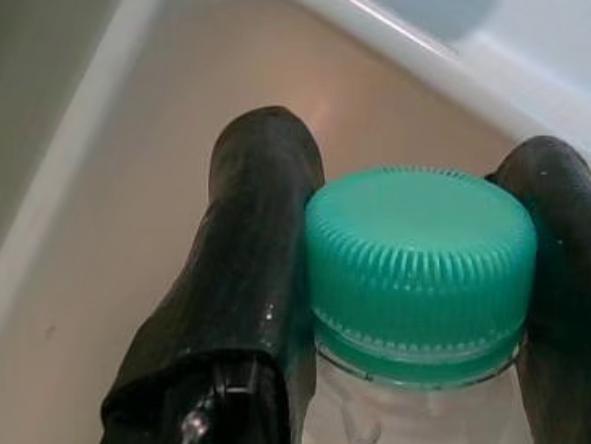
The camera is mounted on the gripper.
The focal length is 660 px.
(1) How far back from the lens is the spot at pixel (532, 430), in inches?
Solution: About 3.0 inches
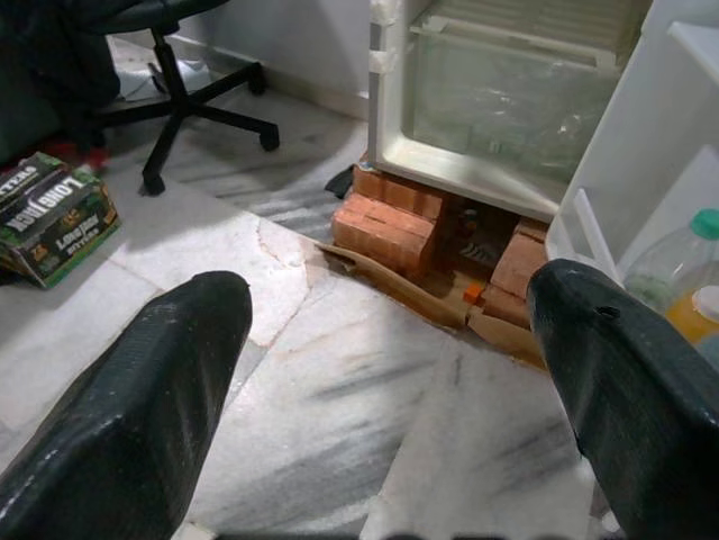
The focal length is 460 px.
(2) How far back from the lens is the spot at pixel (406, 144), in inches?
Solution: About 35.6 inches
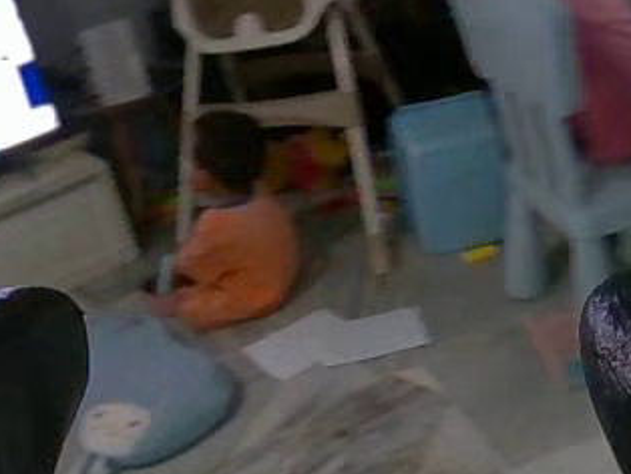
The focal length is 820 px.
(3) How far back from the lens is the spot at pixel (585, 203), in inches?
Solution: About 49.8 inches
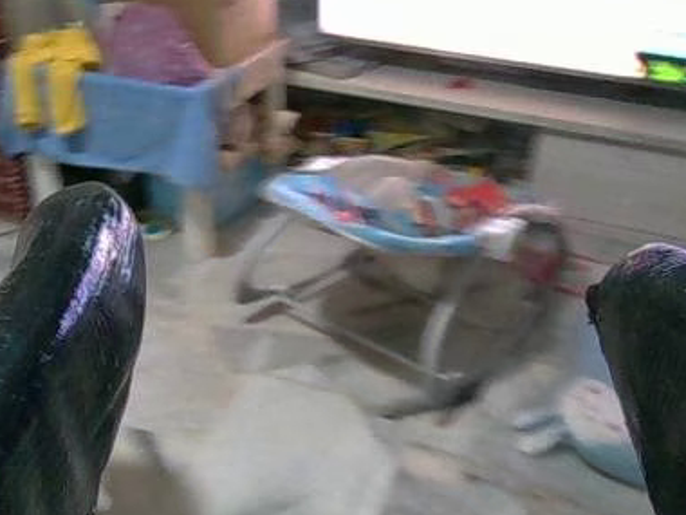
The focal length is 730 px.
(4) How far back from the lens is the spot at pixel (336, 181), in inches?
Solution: About 53.7 inches
